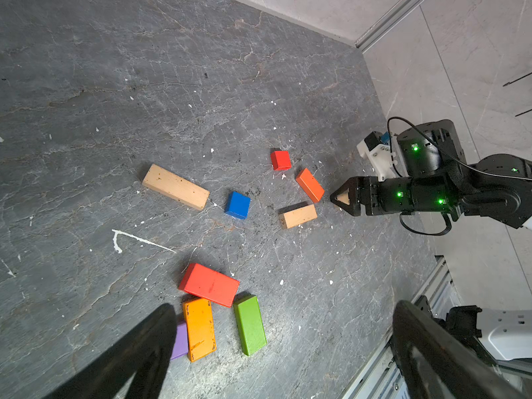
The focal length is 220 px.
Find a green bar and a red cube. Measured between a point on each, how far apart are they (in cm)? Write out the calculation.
Green bar: at (247, 306), depth ≈ 29.6 cm
Red cube: at (280, 157), depth ≈ 39.5 cm
Gap in the image plane ≈ 20.3 cm
Depth gap = 39.5 − 29.6 = 9.9 cm
Total distance = √(gap in the image plane² + depth gap²) = √(20.3² + 9.9²) = 22.6 cm
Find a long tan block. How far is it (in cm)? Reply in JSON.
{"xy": [167, 183], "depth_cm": 27.5}
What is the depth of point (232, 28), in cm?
42.4
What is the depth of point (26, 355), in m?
0.19
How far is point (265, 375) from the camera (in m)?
0.30
